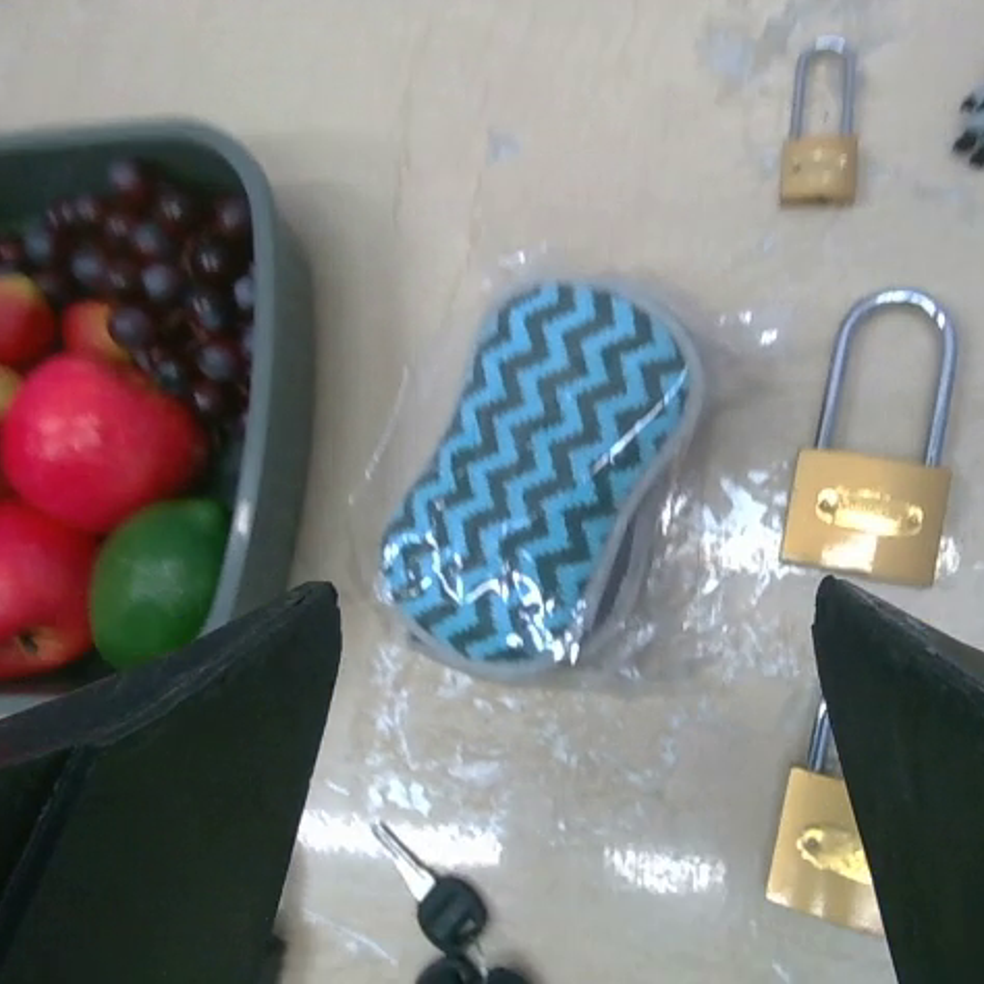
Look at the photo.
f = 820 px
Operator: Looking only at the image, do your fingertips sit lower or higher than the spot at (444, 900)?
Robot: Higher
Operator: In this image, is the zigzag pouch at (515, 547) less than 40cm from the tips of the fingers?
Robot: Yes
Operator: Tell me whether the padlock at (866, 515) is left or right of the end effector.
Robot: Right
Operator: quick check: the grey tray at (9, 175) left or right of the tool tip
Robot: Left
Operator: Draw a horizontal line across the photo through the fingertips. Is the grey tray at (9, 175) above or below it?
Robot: Above
